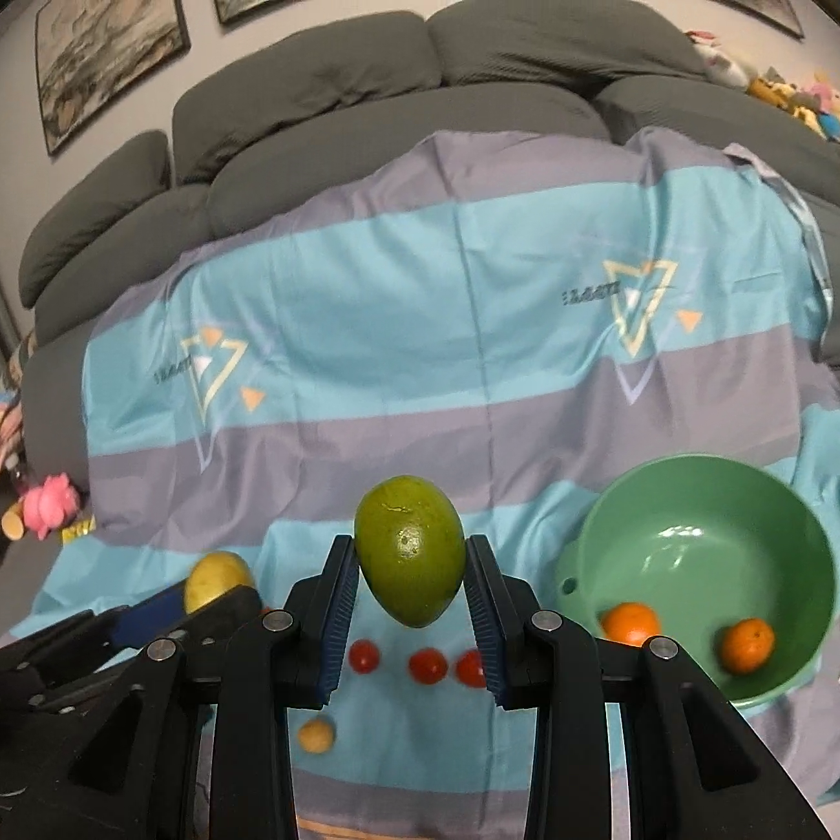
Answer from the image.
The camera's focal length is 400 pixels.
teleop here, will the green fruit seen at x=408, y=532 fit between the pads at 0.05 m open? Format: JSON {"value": true}
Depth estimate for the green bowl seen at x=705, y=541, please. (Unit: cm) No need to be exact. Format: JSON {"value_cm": 27}
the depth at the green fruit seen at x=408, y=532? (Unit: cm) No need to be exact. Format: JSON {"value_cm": 10}
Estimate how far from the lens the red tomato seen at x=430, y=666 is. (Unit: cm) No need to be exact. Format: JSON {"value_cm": 26}
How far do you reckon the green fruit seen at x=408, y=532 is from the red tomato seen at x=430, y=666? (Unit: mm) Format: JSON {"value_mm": 206}
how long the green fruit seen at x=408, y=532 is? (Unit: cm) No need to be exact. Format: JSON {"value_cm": 4}
